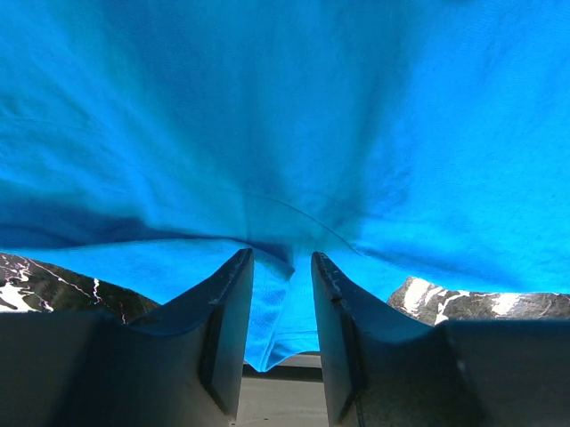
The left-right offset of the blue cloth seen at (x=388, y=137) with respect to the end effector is 3.7 cm to the right.
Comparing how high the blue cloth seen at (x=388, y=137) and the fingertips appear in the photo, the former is higher.
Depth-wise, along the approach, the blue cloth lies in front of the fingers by 1.5 cm.
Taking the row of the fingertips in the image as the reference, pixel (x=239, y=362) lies below it.
